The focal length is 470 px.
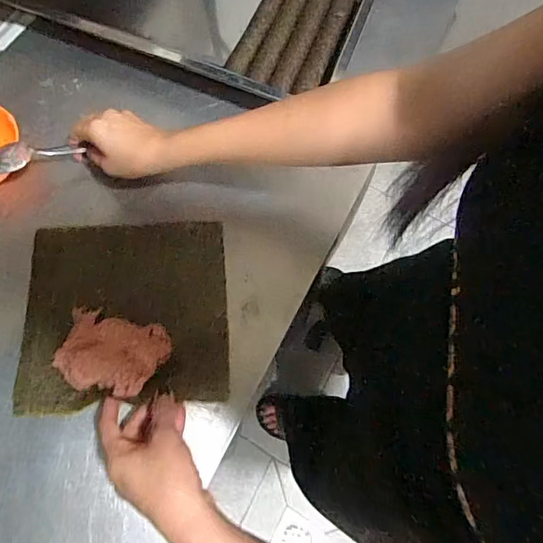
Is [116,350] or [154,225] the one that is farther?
[154,225]

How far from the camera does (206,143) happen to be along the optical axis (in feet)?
1.376

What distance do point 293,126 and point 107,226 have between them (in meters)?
0.233

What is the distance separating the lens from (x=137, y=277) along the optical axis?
1.595 ft

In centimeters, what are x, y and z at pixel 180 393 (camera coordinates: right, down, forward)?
(-8.5, 10.3, 43.2)

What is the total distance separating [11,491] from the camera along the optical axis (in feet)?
1.382

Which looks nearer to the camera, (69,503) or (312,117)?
(312,117)

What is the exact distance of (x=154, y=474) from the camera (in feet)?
1.206

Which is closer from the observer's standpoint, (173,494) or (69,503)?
(173,494)

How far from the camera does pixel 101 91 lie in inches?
21.25

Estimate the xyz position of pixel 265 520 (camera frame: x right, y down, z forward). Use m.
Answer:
(-0.030, 0.551, 1.185)

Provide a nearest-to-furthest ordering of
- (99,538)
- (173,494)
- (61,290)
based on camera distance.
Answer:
(173,494) < (99,538) < (61,290)

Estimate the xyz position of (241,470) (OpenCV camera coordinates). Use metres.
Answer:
(-0.085, 0.455, 1.202)

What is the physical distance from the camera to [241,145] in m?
0.412

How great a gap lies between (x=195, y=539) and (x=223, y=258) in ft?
0.814

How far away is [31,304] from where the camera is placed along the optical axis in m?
0.457

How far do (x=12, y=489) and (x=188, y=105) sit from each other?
1.413 ft

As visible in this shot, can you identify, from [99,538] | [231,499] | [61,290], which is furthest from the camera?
[231,499]

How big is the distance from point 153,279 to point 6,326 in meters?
0.152

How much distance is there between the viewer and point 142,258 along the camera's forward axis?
1.615 feet

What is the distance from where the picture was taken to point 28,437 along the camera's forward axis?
0.434 m

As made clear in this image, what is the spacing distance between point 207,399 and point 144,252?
0.538ft

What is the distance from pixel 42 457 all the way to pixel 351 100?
1.341 feet
